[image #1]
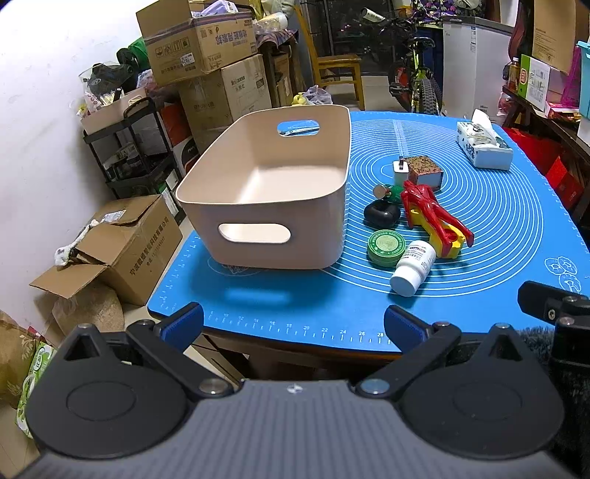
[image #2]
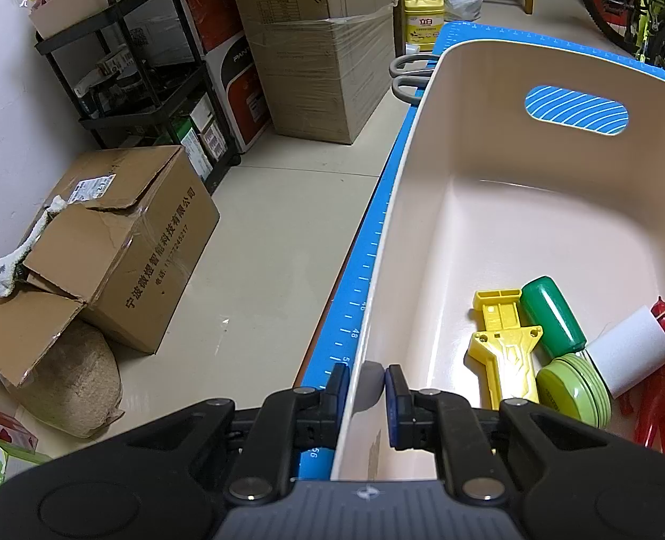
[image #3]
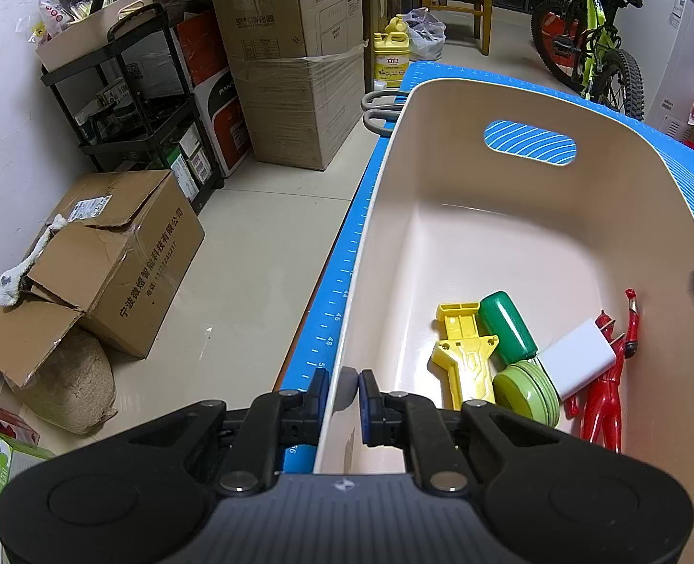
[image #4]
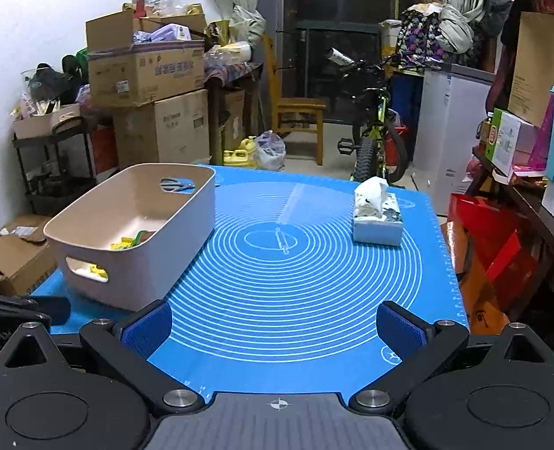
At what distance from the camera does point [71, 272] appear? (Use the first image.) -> about 0.716 m
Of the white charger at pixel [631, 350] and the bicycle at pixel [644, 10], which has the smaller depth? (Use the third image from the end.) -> the white charger
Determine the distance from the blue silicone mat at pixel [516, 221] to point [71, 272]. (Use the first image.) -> about 1.206 m
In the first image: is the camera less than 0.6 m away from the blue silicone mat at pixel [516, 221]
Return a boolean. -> true
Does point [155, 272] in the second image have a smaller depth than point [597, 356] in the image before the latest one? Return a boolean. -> false
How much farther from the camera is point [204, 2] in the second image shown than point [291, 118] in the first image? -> 0.246 m
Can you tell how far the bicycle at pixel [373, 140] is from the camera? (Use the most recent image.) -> about 1.155 m
